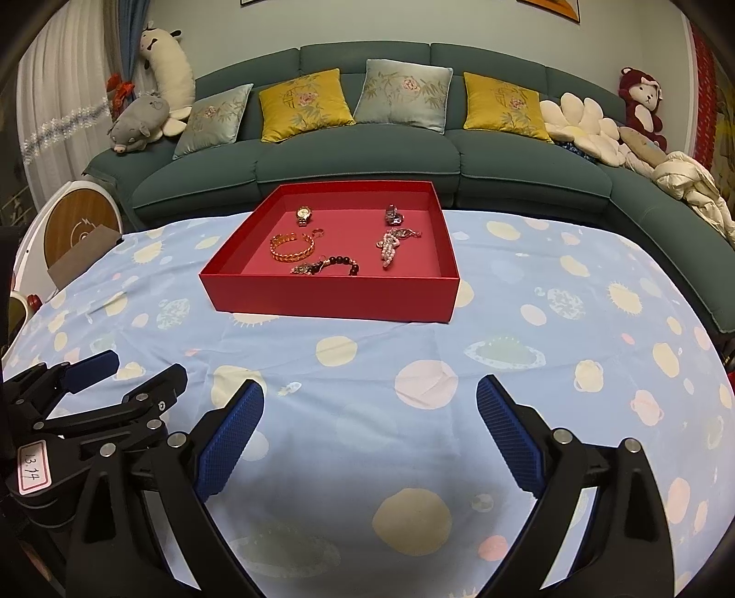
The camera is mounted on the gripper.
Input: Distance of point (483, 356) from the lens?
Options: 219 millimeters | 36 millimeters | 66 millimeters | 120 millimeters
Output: 219 millimeters
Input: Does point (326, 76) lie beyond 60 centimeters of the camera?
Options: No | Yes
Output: Yes
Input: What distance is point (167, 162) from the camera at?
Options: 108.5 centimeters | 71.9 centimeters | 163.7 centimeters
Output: 108.5 centimeters
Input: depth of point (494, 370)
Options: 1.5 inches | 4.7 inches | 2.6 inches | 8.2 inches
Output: 8.2 inches
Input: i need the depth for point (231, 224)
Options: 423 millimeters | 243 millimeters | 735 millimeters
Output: 423 millimeters
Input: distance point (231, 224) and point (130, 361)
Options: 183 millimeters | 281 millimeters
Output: 281 millimeters
